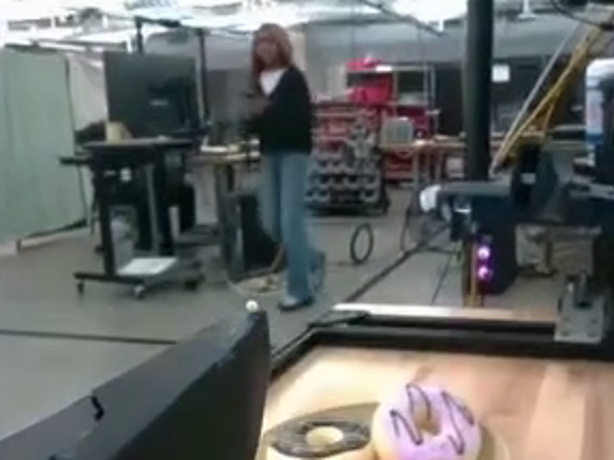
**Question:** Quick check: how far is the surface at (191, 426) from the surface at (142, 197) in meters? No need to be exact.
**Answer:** Approx. 3.1 metres

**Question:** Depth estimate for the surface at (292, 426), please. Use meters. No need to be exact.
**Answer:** Approx. 0.5 metres

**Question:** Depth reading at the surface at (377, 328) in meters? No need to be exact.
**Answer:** Approx. 0.7 metres

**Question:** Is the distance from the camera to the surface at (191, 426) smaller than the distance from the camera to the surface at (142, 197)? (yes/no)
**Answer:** Yes

